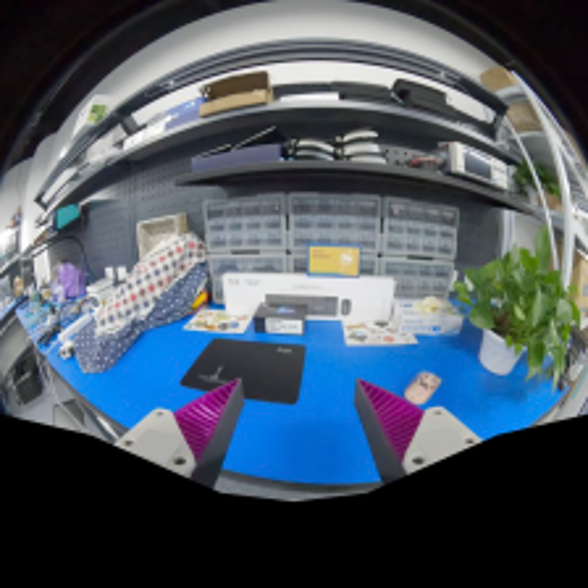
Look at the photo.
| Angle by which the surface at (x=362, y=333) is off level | 2 degrees |
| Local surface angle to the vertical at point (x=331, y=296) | 1 degree |
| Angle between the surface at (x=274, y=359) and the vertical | 89 degrees |
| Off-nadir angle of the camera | 69 degrees |
